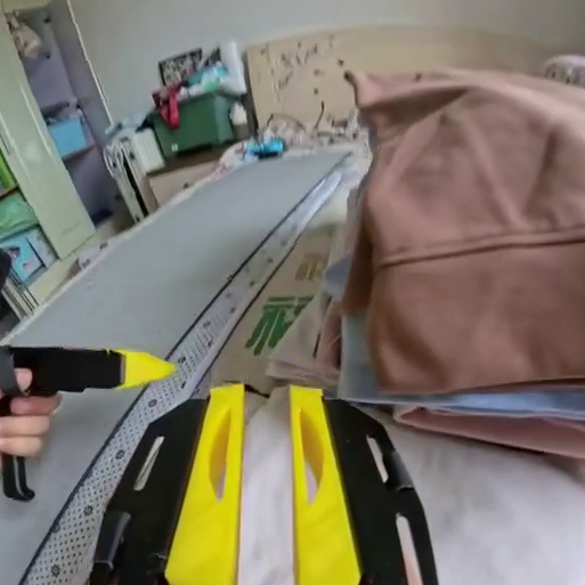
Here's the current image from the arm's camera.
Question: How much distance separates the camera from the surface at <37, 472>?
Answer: 27.8 centimeters

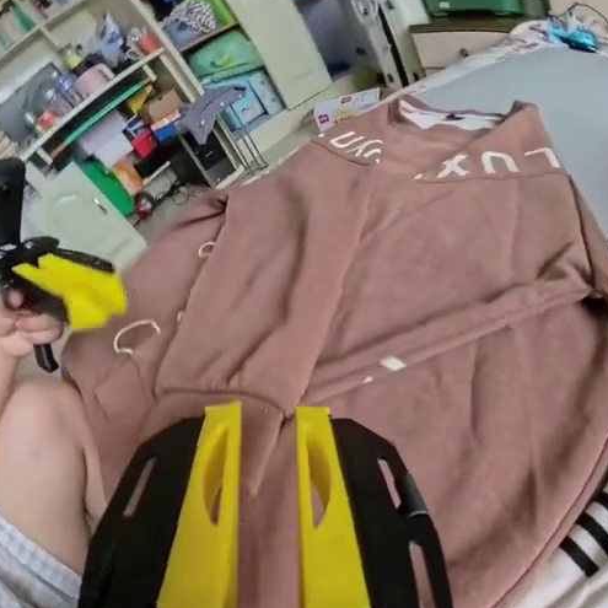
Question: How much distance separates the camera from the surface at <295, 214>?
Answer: 45.0 centimeters

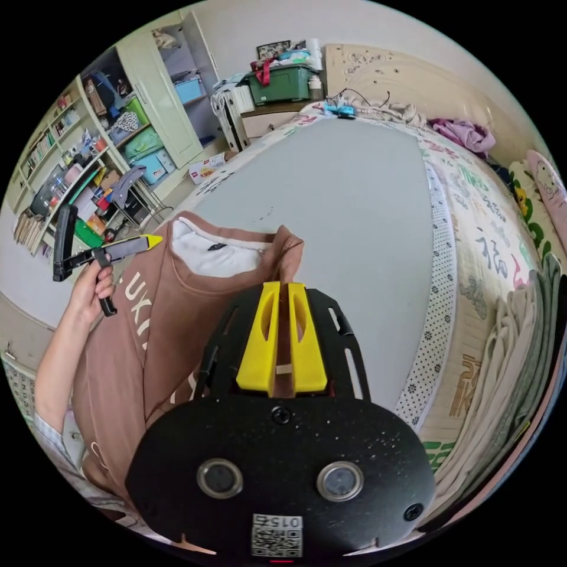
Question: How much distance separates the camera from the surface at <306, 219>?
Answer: 28.4 centimeters

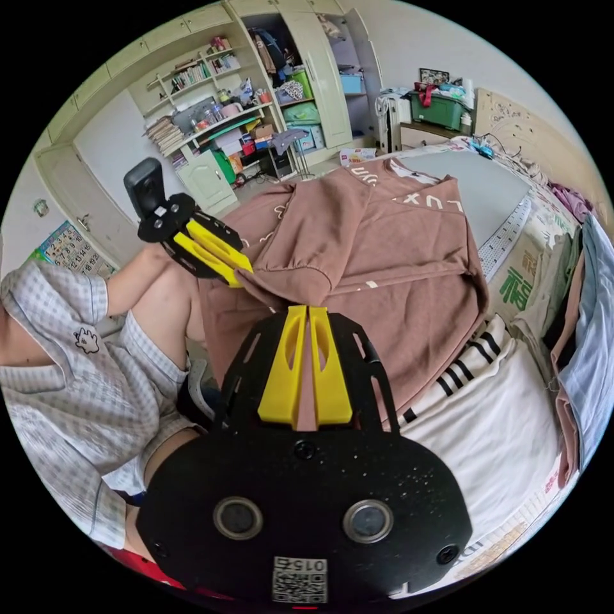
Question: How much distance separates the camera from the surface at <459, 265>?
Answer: 24.0 centimeters

